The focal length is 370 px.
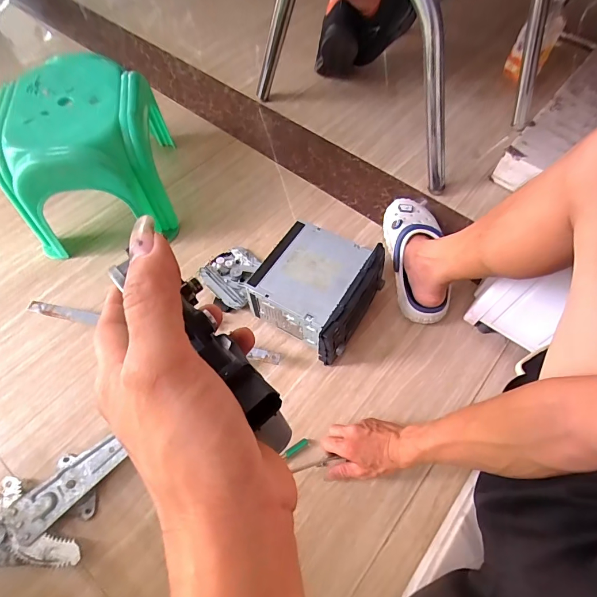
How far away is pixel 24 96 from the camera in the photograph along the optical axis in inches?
26.26

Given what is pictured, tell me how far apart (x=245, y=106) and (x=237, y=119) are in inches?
2.31

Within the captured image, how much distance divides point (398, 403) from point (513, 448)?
0.984 ft

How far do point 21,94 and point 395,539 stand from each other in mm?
960

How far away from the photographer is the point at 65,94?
67.6 centimetres

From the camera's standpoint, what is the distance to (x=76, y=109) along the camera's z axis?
2.144 feet

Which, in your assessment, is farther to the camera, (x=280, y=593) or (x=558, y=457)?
(x=558, y=457)

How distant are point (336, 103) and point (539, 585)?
103.7 cm

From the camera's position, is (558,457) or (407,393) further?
(407,393)

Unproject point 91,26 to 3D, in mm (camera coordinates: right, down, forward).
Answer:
(-559, -735, 1047)

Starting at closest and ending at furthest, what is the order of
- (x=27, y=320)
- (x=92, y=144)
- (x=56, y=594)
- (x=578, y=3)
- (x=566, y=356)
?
(x=566, y=356)
(x=56, y=594)
(x=92, y=144)
(x=27, y=320)
(x=578, y=3)

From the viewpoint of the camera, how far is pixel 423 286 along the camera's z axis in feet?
2.196

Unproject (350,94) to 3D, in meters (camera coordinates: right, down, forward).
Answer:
(0.140, -0.545, 1.019)

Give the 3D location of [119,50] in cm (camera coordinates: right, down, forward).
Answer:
(-48.1, -66.6, 103.6)

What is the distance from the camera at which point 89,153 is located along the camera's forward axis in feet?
2.023

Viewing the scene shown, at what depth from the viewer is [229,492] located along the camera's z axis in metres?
0.135

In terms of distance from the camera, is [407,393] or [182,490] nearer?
[182,490]

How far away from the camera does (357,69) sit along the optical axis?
1025 millimetres

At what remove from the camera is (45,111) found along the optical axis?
0.651 metres

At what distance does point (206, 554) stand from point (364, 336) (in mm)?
619

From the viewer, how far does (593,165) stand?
329mm

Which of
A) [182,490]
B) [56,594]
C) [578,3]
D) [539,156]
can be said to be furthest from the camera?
[578,3]

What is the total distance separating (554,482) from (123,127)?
2.506 ft
